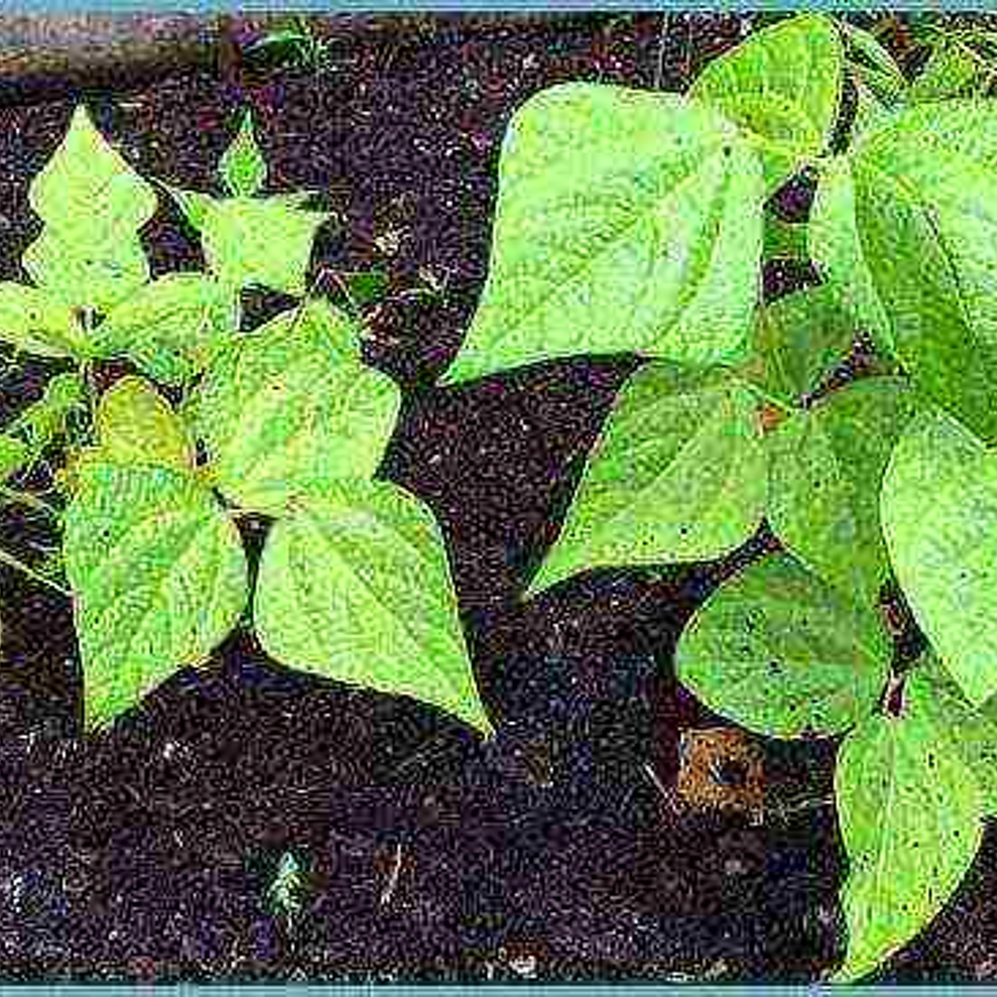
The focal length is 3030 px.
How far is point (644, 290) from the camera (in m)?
0.868
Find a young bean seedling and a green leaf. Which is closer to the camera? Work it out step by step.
Young bean seedling: pixel (172, 448), depth: about 104.8 cm
Green leaf: pixel (962, 243), depth: about 86.6 cm
Compare the depths: 86.6 < 104.8
Answer: green leaf
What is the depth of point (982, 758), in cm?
104.7
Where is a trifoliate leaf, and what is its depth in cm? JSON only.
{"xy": [619, 232], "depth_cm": 86.9}
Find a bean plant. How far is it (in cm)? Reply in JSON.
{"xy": [927, 399], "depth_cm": 89.4}
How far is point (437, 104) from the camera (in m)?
1.403
